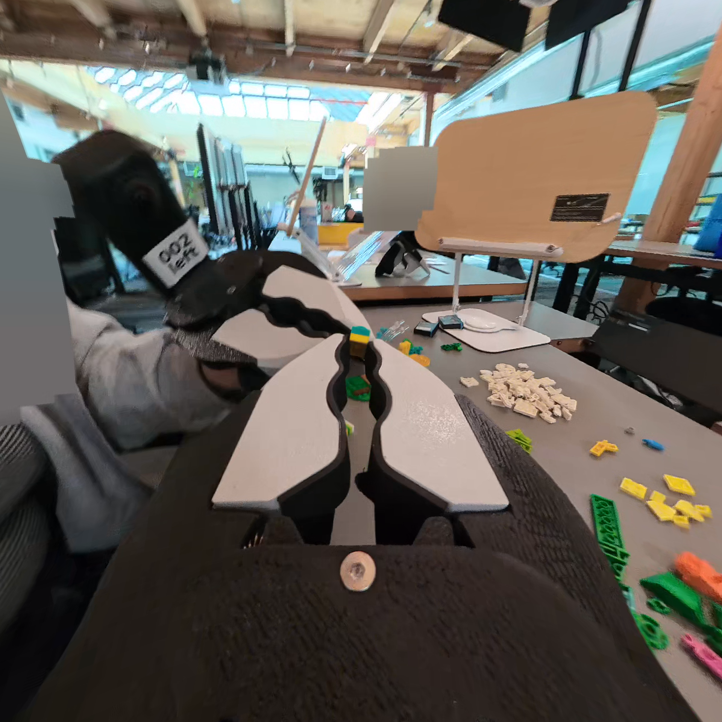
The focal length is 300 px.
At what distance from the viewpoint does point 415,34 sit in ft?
15.209

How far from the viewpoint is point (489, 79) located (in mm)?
4508

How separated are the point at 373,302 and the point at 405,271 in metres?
0.253

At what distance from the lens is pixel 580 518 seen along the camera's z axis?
6.1 cm

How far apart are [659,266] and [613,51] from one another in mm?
3346

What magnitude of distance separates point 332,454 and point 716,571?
30.8 cm

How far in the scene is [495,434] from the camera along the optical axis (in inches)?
3.17

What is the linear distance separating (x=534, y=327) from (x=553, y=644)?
691 millimetres

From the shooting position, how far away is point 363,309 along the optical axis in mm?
747

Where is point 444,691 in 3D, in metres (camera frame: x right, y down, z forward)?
(0.011, 0.042, 0.038)

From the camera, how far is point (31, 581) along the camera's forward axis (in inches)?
9.29

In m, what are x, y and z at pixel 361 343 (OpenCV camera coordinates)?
(0.000, -0.008, 0.134)

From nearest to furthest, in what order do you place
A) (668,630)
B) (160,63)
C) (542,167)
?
(668,630) → (542,167) → (160,63)

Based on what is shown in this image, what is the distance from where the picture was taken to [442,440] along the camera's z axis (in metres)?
0.079

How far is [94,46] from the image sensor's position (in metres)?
4.163

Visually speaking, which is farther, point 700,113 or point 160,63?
point 160,63

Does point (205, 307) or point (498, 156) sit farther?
point (498, 156)
